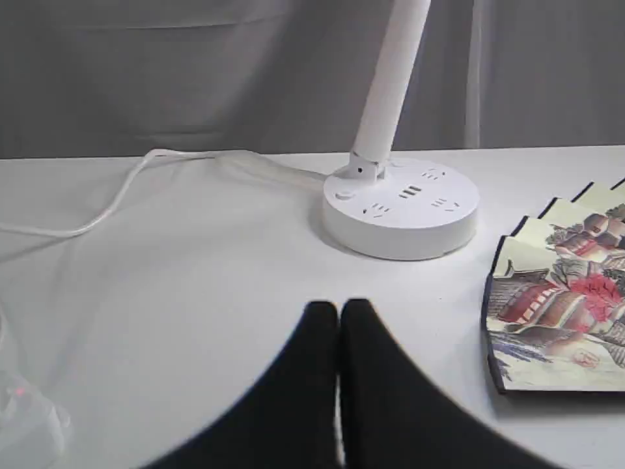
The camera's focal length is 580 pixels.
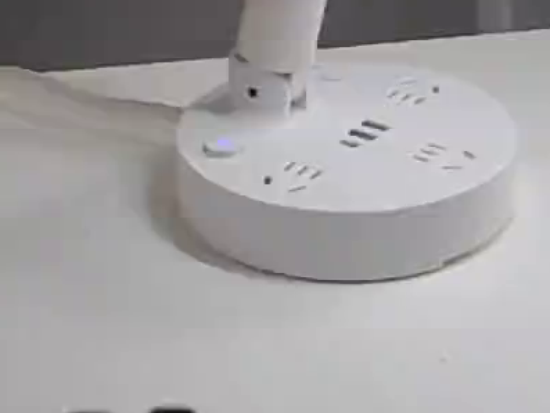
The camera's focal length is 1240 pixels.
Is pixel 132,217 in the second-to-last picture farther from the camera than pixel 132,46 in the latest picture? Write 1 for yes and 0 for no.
0
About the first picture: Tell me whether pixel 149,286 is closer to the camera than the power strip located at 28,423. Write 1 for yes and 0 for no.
0
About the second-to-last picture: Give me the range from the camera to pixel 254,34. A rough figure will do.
124 cm.
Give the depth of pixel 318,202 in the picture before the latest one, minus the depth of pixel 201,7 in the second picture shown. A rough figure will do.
-73 cm.
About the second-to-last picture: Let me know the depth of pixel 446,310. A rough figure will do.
44 cm.
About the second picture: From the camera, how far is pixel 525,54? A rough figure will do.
68 cm.
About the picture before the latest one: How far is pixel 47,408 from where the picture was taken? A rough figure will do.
34 cm.
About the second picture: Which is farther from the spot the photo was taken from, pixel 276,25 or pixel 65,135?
Pixel 65,135.
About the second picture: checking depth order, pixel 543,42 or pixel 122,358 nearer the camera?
Pixel 122,358.
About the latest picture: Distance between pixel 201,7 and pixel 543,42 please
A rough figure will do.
67 cm.
